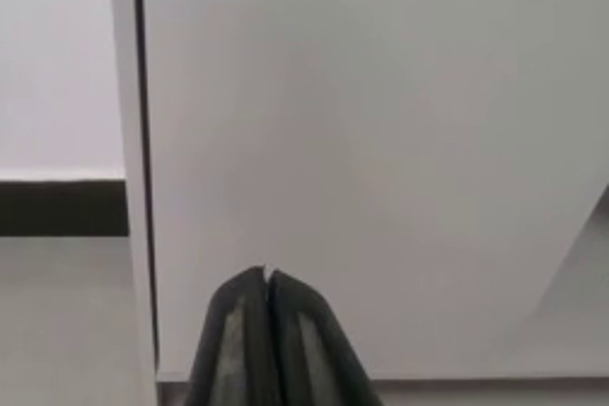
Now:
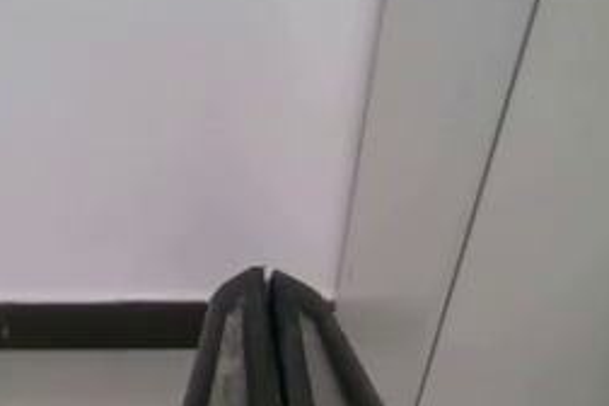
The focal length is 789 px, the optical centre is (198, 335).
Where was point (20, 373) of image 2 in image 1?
out of view
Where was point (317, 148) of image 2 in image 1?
out of view
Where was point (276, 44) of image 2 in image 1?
out of view
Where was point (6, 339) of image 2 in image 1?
out of view
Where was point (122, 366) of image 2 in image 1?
out of view
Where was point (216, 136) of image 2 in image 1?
out of view
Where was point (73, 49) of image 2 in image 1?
out of view
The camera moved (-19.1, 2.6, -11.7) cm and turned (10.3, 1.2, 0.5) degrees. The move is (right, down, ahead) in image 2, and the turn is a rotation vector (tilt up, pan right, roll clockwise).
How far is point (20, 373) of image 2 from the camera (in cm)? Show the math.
In image 1: out of view, so can't triangulate
Depth ≈ 76.7 cm
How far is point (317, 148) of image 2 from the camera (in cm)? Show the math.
In image 1: out of view, so can't triangulate
Depth ≈ 66.3 cm
